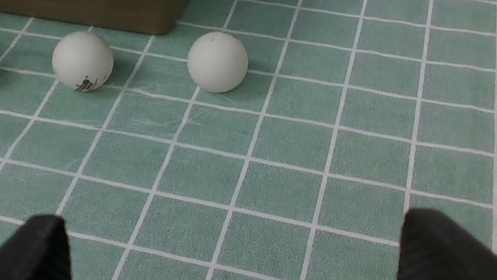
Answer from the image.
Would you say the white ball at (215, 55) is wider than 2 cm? yes
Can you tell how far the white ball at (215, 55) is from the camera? ~0.496 m
